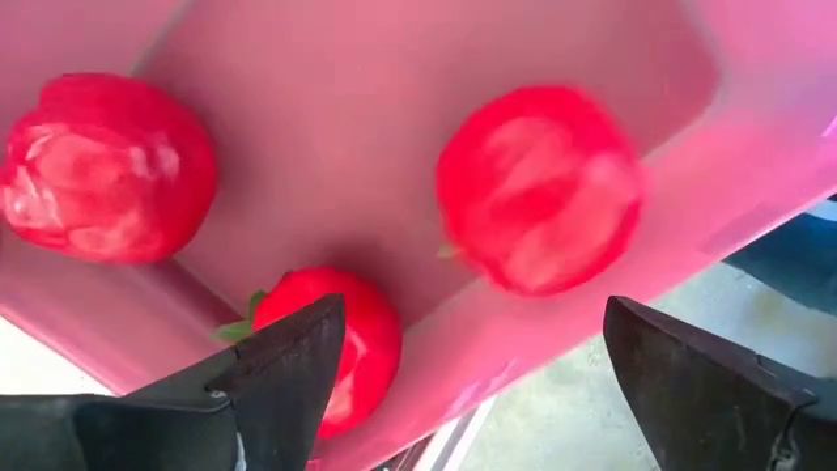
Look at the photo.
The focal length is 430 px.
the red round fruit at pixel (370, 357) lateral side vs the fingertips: Left
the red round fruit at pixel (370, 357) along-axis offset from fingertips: 2.1 inches
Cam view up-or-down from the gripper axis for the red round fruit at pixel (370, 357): Down
